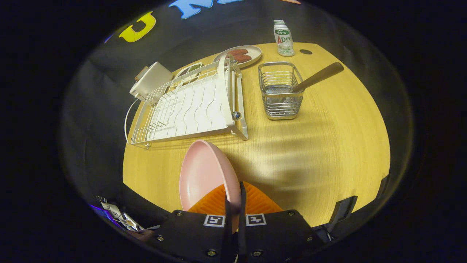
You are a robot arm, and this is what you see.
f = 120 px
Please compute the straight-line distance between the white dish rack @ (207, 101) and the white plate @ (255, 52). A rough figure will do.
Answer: 317 mm.
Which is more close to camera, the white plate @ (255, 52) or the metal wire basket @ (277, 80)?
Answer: The metal wire basket.
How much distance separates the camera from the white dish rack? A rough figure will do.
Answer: 330 mm.
